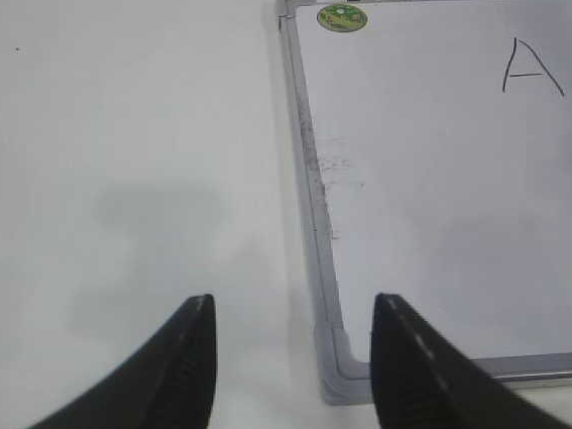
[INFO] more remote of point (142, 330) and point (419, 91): point (419, 91)
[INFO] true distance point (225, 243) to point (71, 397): 13.7 cm
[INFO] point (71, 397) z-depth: 30.0 cm
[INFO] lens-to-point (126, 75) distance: 47.8 cm
